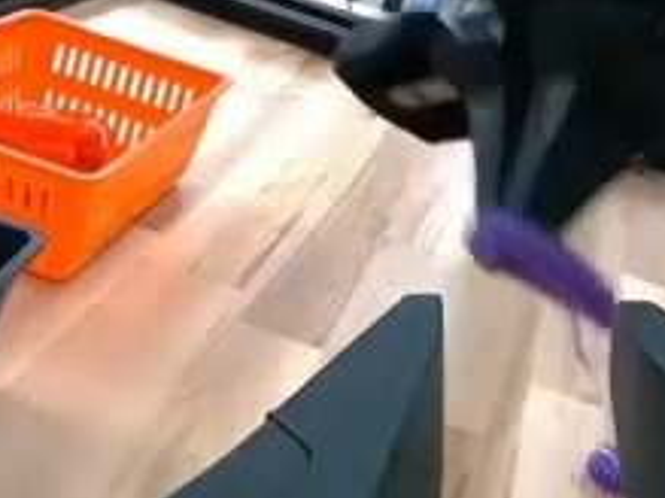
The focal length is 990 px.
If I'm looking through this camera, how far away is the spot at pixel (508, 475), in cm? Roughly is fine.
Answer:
37 cm
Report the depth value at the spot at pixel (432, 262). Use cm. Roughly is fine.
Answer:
51 cm
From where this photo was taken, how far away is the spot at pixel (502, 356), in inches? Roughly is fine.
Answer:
17 in
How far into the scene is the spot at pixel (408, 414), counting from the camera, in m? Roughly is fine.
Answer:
0.08 m
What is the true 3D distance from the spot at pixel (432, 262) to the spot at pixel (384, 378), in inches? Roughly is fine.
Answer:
17 in
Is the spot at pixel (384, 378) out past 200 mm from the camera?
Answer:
no
